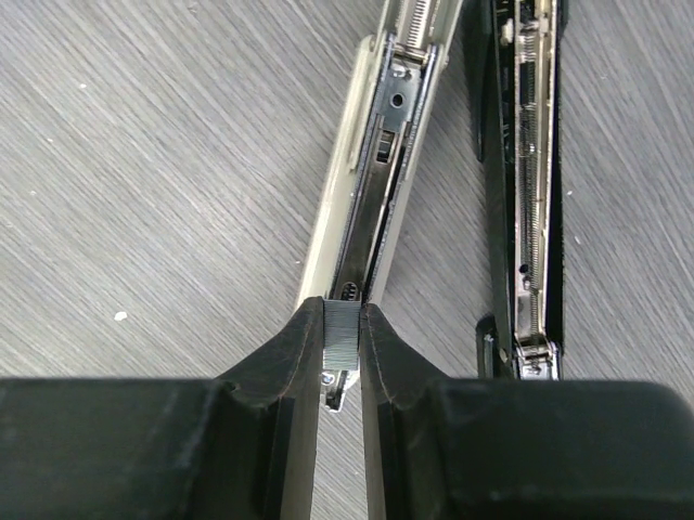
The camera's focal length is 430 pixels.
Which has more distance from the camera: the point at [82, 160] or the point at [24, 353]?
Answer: the point at [24, 353]
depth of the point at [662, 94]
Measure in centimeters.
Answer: 16.8 centimetres
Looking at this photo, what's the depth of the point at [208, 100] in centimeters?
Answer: 16.3 centimetres
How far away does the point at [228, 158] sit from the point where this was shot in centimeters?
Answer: 17.0 centimetres
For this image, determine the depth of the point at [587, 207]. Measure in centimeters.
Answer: 18.1 centimetres
